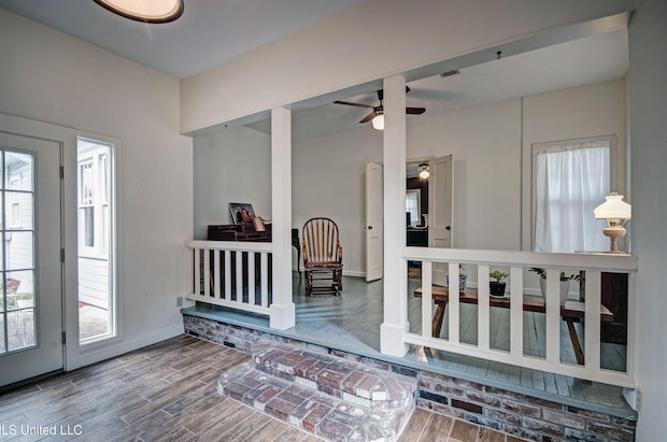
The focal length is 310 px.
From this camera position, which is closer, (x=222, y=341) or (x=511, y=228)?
(x=222, y=341)

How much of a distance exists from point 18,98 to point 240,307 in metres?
2.53

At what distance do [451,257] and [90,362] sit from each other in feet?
10.7

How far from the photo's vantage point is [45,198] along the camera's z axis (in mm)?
2567

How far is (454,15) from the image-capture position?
79.8 inches

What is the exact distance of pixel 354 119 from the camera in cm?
496

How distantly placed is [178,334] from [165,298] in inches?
18.2

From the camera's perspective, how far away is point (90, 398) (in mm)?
2226

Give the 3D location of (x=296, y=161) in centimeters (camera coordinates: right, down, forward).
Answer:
(-75, -120, 619)

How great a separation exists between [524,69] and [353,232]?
3378 millimetres

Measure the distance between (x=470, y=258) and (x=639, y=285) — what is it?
0.80m

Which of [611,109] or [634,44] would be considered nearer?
[634,44]

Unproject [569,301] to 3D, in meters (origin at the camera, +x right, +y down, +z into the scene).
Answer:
(1.76, 0.60, 2.28)

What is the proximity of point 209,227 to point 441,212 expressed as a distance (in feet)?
11.3

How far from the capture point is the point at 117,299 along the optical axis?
301cm

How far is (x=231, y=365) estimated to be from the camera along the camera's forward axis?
8.99 ft

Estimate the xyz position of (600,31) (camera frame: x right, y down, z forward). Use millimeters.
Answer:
(1545, -1094, 1775)

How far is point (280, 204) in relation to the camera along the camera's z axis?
2.87 metres

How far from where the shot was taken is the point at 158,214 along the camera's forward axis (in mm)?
3371

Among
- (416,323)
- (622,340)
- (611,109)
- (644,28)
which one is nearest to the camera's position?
(644,28)

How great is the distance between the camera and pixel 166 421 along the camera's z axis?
6.43ft

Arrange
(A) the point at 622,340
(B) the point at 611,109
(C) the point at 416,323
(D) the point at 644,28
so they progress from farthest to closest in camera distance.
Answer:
(B) the point at 611,109 > (C) the point at 416,323 > (A) the point at 622,340 > (D) the point at 644,28

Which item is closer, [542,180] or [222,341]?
[222,341]
